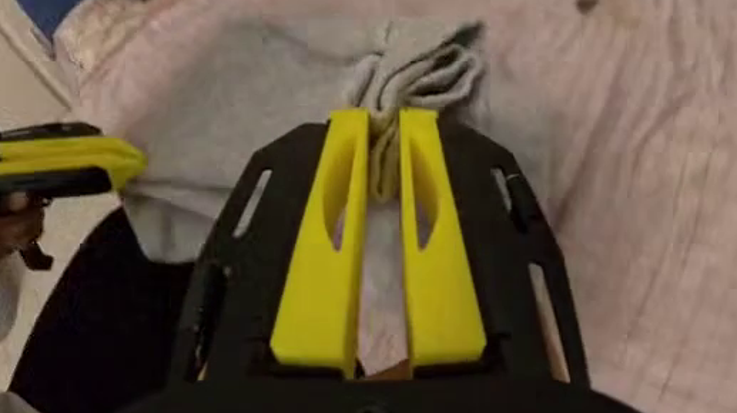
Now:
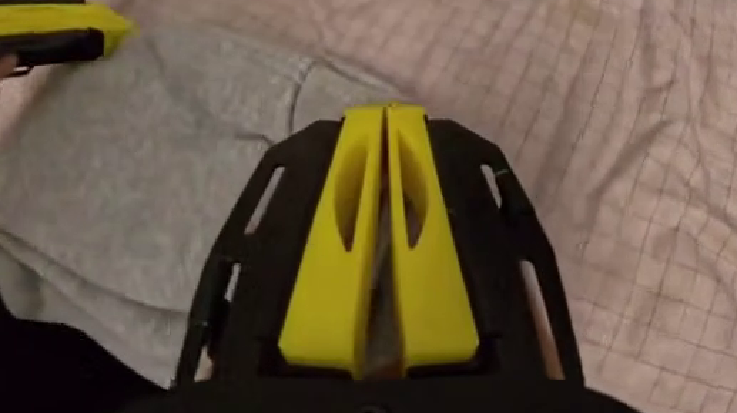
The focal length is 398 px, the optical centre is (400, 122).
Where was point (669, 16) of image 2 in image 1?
[694, 20]
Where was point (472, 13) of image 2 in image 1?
[537, 26]
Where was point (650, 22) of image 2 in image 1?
[678, 26]
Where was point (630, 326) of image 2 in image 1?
[677, 245]
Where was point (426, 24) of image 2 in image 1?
[502, 36]
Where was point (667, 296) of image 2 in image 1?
[706, 222]
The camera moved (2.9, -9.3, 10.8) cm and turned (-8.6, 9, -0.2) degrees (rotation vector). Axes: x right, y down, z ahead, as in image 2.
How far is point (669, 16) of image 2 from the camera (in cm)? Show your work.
In image 1: (694, 20)
Lens distortion: too large to triangulate
Depth by eye ≈ 39.9 cm
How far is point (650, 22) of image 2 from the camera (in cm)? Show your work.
In image 1: (678, 26)
Lens distortion: too large to triangulate
Depth by eye ≈ 39.7 cm
